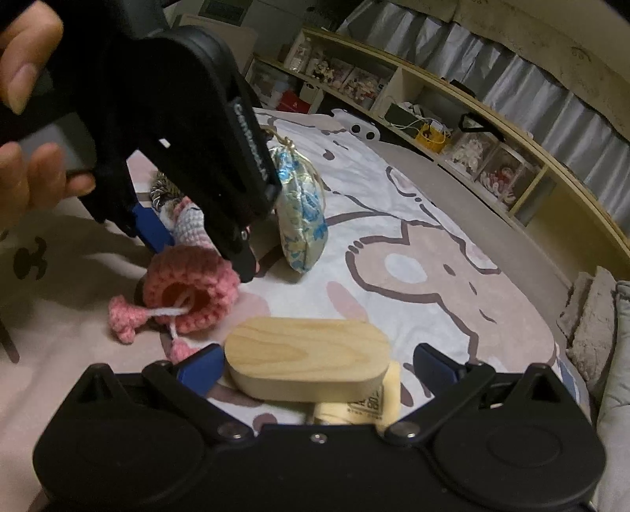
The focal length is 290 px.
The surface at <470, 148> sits 96.5 centimetres from the camera.
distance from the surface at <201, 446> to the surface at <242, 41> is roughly 188.0 centimetres
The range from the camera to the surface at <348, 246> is 30.3 centimetres.
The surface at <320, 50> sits 128.0 centimetres from the camera.
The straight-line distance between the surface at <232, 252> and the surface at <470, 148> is 113.6 centimetres.
